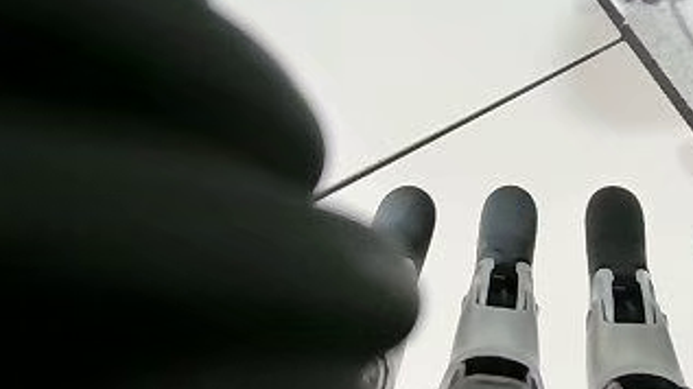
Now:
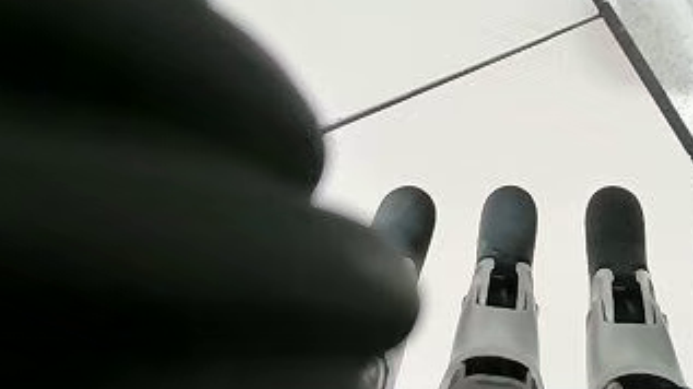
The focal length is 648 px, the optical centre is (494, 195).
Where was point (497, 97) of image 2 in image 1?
[526, 129]
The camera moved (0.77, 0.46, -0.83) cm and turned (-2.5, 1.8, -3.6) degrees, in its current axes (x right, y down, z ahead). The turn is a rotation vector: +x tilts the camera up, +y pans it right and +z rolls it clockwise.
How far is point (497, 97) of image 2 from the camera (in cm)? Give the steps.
Same point in image 1: (526, 129)
Lens distortion: small
Corrected for the turn = (526, 129) rotated by (2.5, -1.8, 3.6) degrees = (511, 102)
Disparity in x = 511 - 497 = 14 px
Pixels from centre = 511 - 494 = 17 px
Depth = (focal length * move right - pixels from centre * move ahead) / disparity = (648 * 0.77 - 17 * (-0.83)) / 14 = (498.96 - (-14.11)) / 14 = 513.07 / 14 = 36.6 cm
